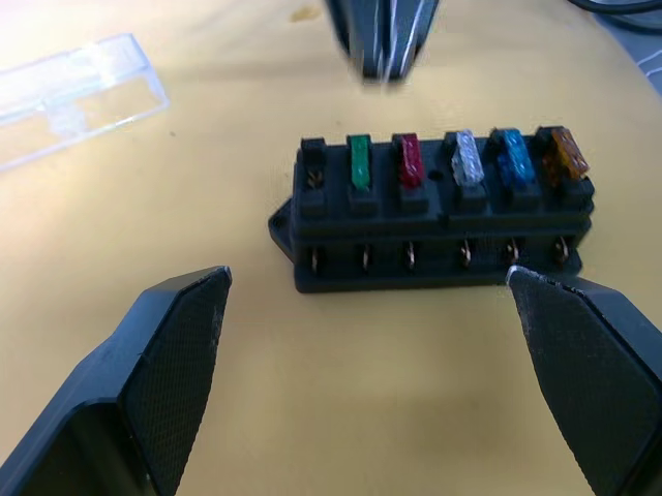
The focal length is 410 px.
More than 7.1 inches between the camera and the fuse box at (443, 212)? If something is missing from the image, reply "skip".
Nope.

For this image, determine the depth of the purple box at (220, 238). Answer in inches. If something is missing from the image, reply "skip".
skip

